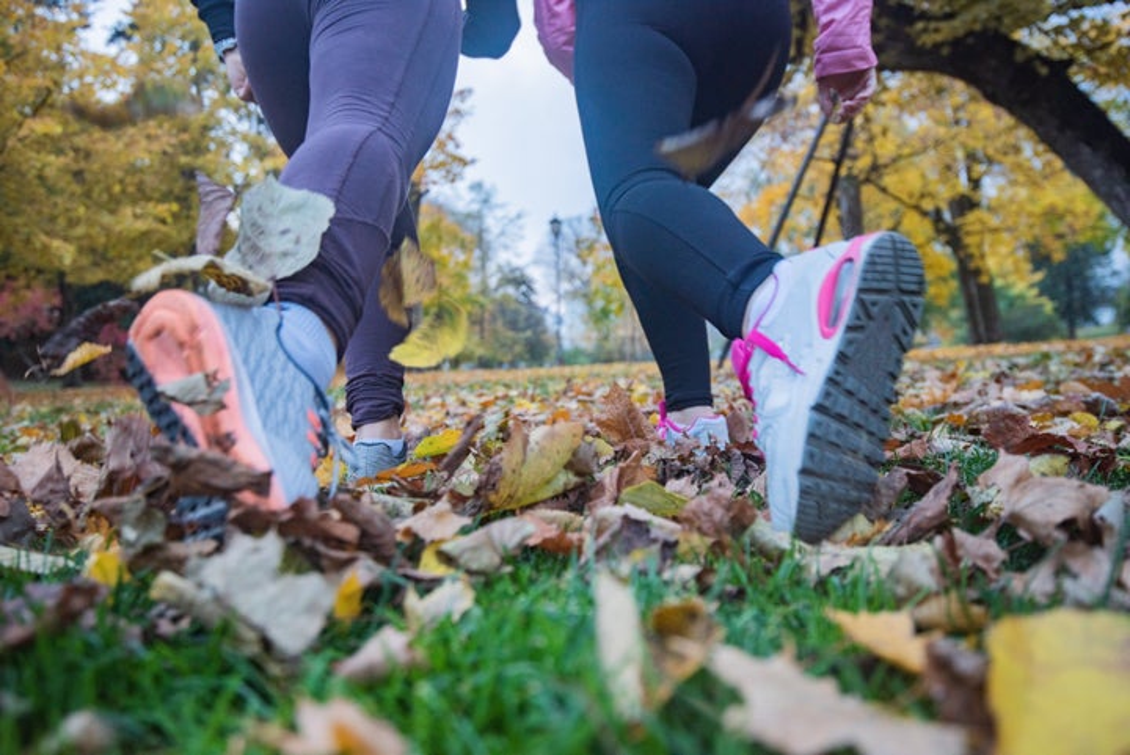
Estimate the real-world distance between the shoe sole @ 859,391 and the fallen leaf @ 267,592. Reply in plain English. That's roughly 51.1cm.
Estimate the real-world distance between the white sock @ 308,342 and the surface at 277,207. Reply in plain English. That's roughly 12.2cm.
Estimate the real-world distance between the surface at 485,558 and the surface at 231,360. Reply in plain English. That's roughly 25.5cm.
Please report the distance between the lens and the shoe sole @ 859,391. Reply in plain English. About 91.2cm.
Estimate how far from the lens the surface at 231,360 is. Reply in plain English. It's roughly 84.5cm from the lens.
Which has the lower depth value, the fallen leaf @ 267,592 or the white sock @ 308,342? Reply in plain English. The fallen leaf is the nearer one.
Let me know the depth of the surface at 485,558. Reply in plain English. 82.1cm from the camera.
